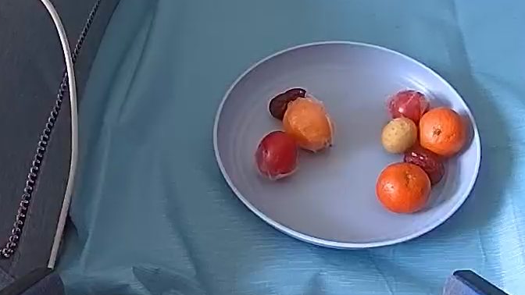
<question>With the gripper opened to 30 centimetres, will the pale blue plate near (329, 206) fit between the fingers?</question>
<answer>Yes.</answer>
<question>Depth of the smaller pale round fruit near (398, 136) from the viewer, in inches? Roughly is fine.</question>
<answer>17 inches.</answer>
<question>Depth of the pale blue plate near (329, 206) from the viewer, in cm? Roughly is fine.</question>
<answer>40 centimetres.</answer>
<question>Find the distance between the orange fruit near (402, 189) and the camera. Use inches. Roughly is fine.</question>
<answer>15 inches.</answer>
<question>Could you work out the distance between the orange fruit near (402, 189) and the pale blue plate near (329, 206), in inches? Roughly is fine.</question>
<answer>2 inches.</answer>
